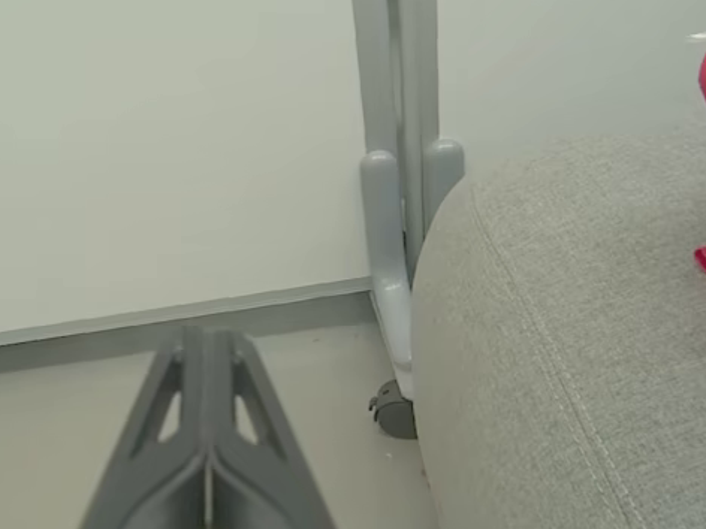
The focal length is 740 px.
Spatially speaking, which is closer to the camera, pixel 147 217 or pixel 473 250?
pixel 473 250

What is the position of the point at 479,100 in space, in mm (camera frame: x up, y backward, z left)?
(166, -801, -123)

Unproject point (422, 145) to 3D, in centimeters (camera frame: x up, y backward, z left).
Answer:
(12.5, -81.6, -6.9)

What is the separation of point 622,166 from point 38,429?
0.68m

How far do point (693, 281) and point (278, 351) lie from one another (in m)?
0.58

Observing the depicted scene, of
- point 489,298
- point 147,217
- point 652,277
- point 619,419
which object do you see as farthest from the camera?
point 147,217

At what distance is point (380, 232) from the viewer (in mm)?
851

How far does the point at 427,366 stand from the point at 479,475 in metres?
0.14

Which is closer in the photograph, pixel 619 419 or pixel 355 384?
pixel 619 419

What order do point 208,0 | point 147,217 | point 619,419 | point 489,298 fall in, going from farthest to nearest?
point 147,217
point 208,0
point 489,298
point 619,419

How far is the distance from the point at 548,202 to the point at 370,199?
371mm

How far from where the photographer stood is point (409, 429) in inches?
30.29

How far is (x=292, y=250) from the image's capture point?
86.4cm

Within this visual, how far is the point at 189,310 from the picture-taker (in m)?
0.88

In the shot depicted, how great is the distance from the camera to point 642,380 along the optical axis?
0.34 metres

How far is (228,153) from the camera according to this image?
78.9 centimetres

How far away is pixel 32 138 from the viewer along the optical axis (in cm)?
74.3

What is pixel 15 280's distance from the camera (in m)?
0.83

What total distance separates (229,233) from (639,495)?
1.972 feet

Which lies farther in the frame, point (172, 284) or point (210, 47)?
point (172, 284)

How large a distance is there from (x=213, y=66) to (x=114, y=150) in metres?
0.14

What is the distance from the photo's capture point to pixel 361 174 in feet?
2.68

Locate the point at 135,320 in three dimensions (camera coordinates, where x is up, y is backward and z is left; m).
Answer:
(-0.070, -0.880, 0.267)
